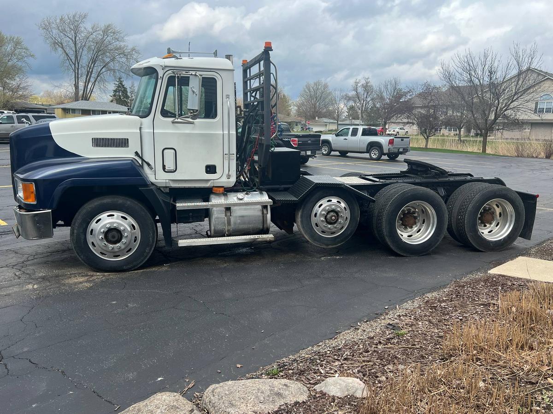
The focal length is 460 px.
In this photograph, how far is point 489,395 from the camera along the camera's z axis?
317cm

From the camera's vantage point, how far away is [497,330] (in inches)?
157

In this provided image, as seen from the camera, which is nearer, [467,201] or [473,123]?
[467,201]

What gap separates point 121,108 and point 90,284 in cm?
4940

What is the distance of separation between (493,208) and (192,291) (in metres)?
5.13

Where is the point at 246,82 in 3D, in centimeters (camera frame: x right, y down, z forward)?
(-51, -216, 790)

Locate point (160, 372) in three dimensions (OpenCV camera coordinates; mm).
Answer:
(-957, 1363, 3770)

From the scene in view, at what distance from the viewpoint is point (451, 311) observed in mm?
4898

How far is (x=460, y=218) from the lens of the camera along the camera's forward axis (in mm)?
7371

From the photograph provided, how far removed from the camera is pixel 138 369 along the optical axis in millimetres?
3814

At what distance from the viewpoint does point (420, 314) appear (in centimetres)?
484

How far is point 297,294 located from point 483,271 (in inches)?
113

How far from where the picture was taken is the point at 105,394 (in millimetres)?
3453

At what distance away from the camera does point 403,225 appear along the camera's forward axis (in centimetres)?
726

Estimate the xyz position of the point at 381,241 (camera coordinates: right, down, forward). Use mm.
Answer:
(1640, 542, 7133)

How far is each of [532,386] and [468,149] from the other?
122 ft

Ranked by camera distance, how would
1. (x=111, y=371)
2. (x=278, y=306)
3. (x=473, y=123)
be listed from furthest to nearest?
(x=473, y=123) > (x=278, y=306) > (x=111, y=371)

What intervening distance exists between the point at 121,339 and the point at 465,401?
300 centimetres

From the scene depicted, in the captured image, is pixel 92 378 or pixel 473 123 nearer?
pixel 92 378

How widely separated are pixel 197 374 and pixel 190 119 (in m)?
3.65

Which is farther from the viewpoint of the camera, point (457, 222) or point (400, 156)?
point (400, 156)

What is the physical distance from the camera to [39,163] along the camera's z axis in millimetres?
6055

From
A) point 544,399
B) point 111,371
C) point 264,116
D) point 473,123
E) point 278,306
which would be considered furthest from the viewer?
point 473,123
